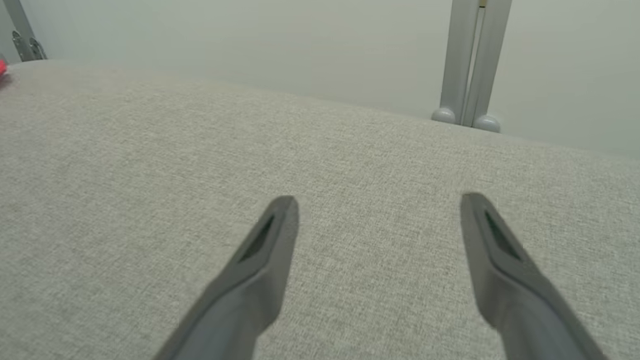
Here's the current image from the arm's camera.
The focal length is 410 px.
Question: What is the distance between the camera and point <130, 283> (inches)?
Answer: 8.0 inches

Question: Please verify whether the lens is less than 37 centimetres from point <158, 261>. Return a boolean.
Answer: true

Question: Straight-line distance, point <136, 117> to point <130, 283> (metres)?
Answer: 0.185 metres

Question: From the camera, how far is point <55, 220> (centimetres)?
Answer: 24.5 centimetres

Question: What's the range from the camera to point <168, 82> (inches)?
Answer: 16.8 inches

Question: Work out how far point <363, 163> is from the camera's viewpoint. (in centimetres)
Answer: 27.5 centimetres

